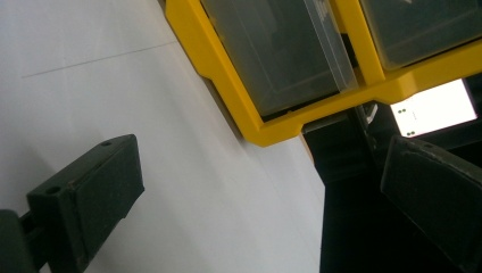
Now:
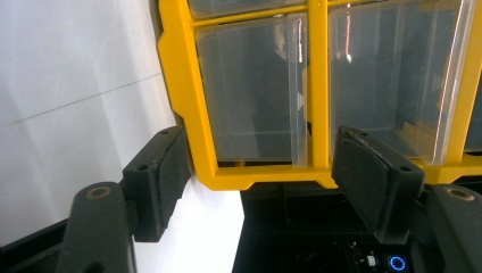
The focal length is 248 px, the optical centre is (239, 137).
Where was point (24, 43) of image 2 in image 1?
[20, 12]
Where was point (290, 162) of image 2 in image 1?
[337, 91]
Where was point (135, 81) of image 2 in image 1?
[148, 47]
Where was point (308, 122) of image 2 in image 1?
[342, 33]
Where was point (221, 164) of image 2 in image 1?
[266, 118]
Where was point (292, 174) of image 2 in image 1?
[343, 99]
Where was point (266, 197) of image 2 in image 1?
[357, 177]
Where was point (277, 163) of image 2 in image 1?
[325, 97]
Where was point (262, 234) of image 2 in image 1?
[363, 219]
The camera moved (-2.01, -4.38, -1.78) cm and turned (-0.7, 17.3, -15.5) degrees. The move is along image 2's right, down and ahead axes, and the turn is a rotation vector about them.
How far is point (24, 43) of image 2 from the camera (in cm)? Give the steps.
In image 1: (20, 12)
Lens distortion: small
With the camera's turn undone = (20, 12) rotated by (0.7, -17.3, 15.5) degrees = (-101, -132)
Parallax in y = -132 - 43 = -175 px
Pixels from centre = -132 - 137 = -269 px
Depth = (focal length × move down - pixels from centre × move ahead) / parallax = (248 × (-4.38) - (-269) × (-1.78)) / (-175) = (-1086.24 - 478.82) / (-175) = -1565.06 / (-175) = 8.9 cm
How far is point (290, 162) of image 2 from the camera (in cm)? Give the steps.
In image 1: (337, 91)
Lens distortion: small
With the camera's turn undone = (337, 91) rotated by (0.7, -17.3, 15.5) degrees = (267, 108)
Parallax in y = 108 - 162 = -54 px
Pixels from centre = 108 - 137 = -29 px
Depth = (focal length × move down - pixels from centre × move ahead) / parallax = (248 × (-4.38) - (-29) × (-1.78)) / (-54) = (-1086.24 - 51.62) / (-54) = -1137.86 / (-54) = 21.1 cm
